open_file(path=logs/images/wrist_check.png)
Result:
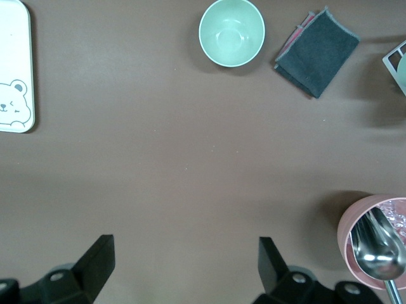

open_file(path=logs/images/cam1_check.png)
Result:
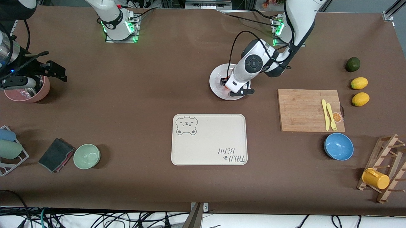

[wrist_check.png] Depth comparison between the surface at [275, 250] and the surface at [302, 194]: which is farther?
the surface at [302, 194]
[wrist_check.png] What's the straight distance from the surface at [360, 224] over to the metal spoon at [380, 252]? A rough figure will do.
67 mm
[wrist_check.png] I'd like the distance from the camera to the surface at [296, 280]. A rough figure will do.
102 mm
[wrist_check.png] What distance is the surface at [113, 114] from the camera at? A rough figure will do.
527 mm
